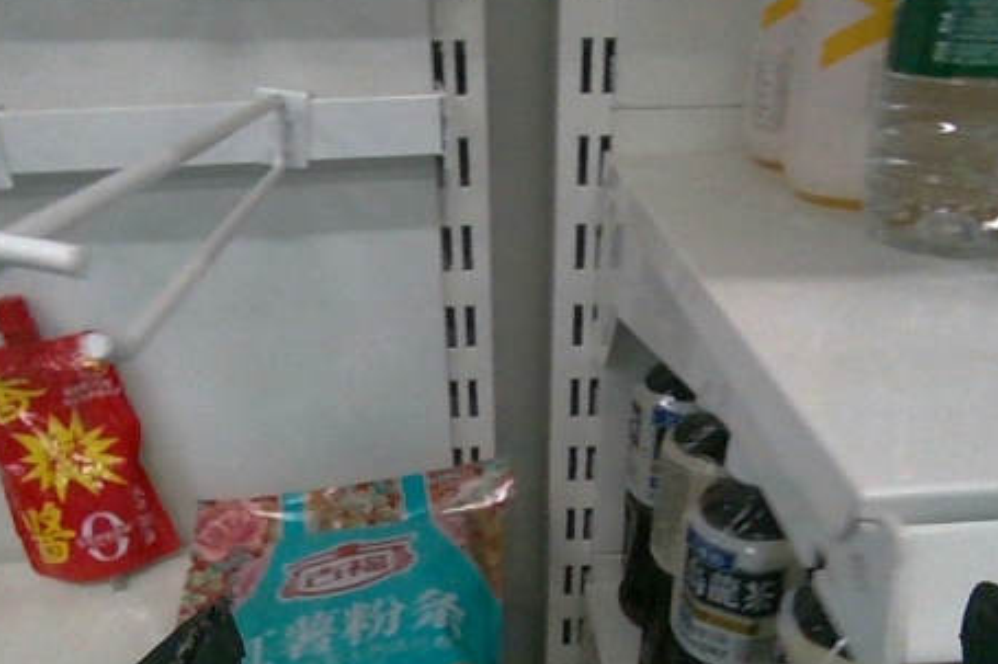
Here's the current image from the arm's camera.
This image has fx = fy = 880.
Suppose you drive the end effector forward by 0.18 m. Would you still come up short of the dark cola bottle @ x=694, y=454?
=> yes
Does the dark cola bottle @ x=694, y=454 lie left or right of the jaws?
=> right
